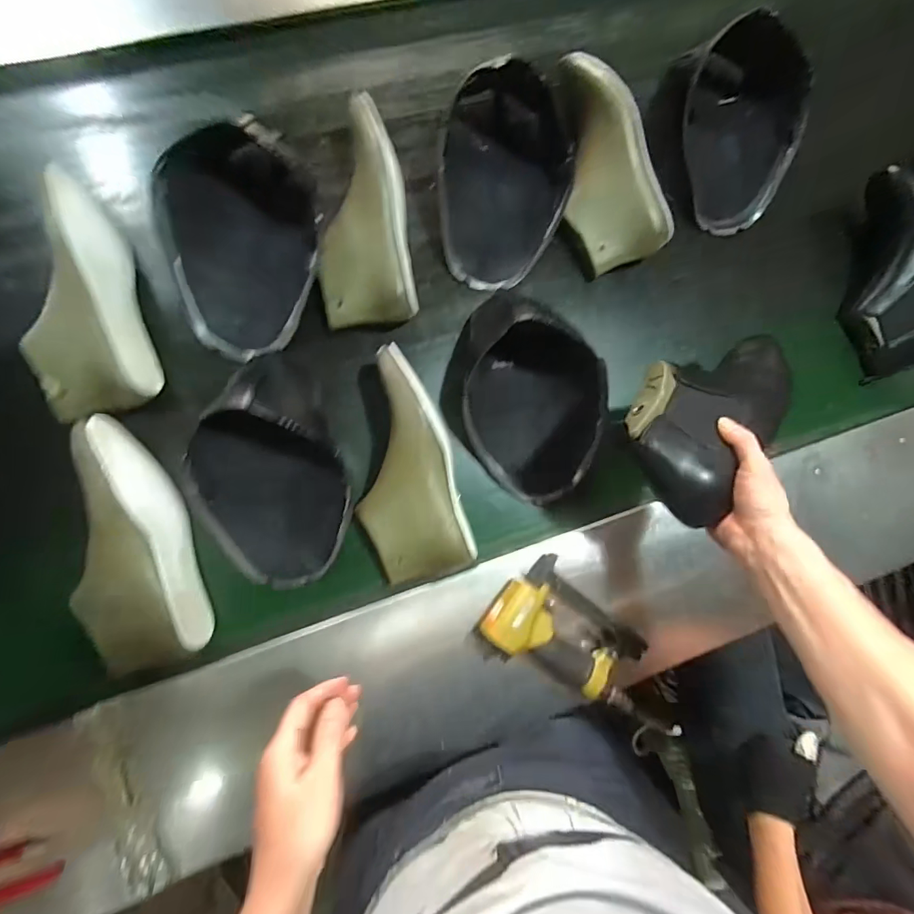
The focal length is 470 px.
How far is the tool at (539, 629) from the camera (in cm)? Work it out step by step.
Opposite edges: (500, 588), (630, 712)
True size parallel to the image plane: about 23.2 cm
Size in the image = sqrt((630 - 500)^2 + (712 - 588)^2) = 180 px
Depth = focal length * true size / size in the image = 470 * 23.2 / 180 = 60.6 cm
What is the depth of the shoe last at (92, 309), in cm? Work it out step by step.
Opposite edges: (48, 164), (112, 413)
True size parallel to the image plane: about 29.1 cm
Size in the image = sqrt((112 - 48)^2 + (413 - 164)^2) = 257 px
Depth = focal length * true size / size in the image = 470 * 29.1 / 257 = 53.2 cm
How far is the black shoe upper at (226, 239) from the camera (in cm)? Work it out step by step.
Opposite edges: (243, 115), (241, 362)
True size parallel to the image plane: about 29.6 cm
Size in the image = sqrt((243 - 241)^2 + (362 - 115)^2) = 247 px
Depth = focal length * true size / size in the image = 470 * 29.6 / 247 = 56.3 cm
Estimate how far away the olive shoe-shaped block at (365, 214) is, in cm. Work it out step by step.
Opposite edges: (353, 92), (379, 324)
True size parallel to the image plane: about 29.8 cm
Size in the image = sqrt((379 - 353)^2 + (324 - 92)^2) = 233 px
Depth = focal length * true size / size in the image = 470 * 29.8 / 233 = 60.1 cm
